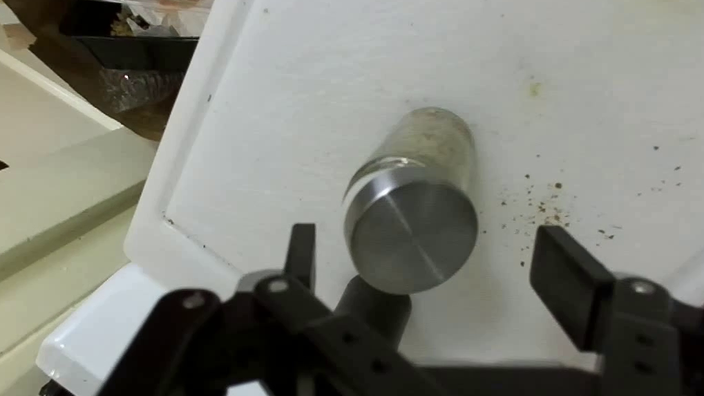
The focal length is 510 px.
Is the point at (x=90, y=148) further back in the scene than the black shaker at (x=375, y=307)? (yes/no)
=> Yes.
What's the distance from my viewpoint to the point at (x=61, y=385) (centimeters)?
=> The camera is 33.2 cm from the point at (x=61, y=385).
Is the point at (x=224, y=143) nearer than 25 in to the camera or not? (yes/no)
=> Yes.
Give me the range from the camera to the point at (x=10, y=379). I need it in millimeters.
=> That's 347 mm.
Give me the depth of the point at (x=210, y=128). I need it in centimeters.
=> I'd say 29.5 cm.
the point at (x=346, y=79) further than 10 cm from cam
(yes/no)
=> Yes.
